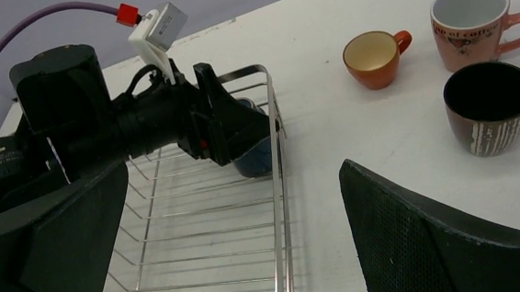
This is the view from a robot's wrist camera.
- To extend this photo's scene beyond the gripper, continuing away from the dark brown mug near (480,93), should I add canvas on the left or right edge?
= left
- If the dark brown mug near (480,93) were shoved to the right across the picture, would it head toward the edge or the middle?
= the edge
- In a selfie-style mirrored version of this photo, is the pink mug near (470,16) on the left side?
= yes
